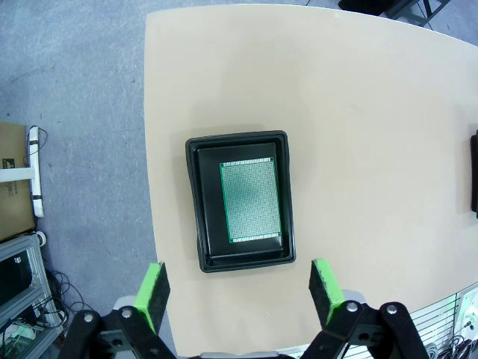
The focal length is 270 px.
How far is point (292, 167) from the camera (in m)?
0.399
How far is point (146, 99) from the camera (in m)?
0.374
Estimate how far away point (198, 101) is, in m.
0.381
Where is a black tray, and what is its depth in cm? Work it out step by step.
Pixel: (213, 152)
Edge pixels: (235, 134), (250, 268)
Size in the image = √((250 − 235)² + (268 − 134)²) = 135 px
True size ≈ 19.0 cm
Depth = focal length × true size / size in the image = 270 × 19.0 / 135 = 38.0 cm
